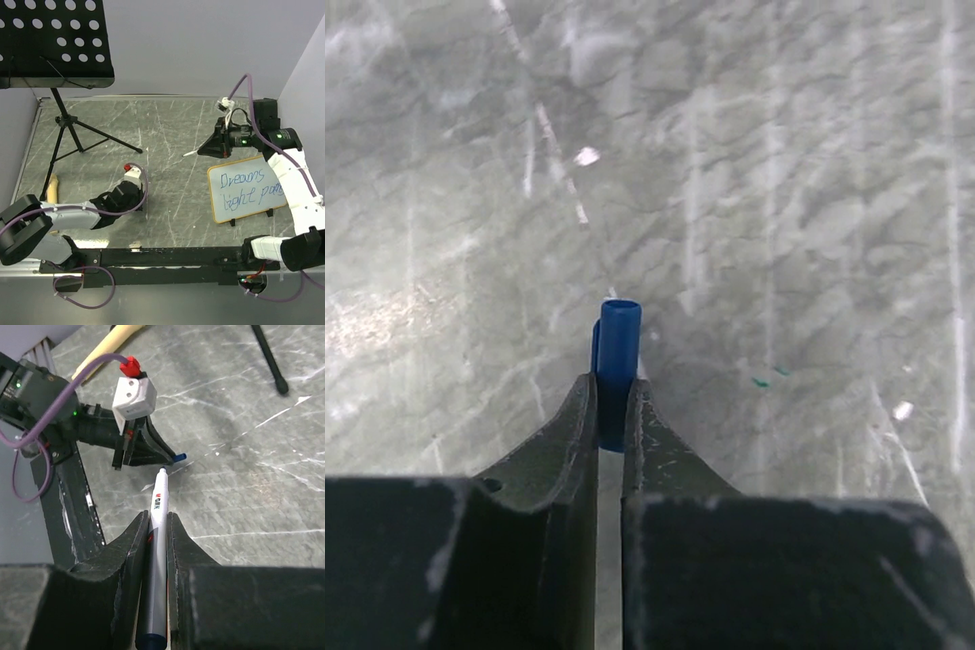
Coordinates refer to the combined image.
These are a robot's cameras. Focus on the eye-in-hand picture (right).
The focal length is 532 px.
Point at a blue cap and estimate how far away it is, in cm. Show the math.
Pixel: (618, 332)
Endpoints: (608, 450), (618, 300)
Size in the image = √((618 − 608)² + (450 − 300)²) = 150 px
Real size ≈ 4.1 cm
Depth = focal length × real size ÷ size in the image = 532 × 4.1 ÷ 150 = 14.5 cm
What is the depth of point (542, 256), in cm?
16.5
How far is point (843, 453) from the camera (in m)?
0.18
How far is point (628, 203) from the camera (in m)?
0.17
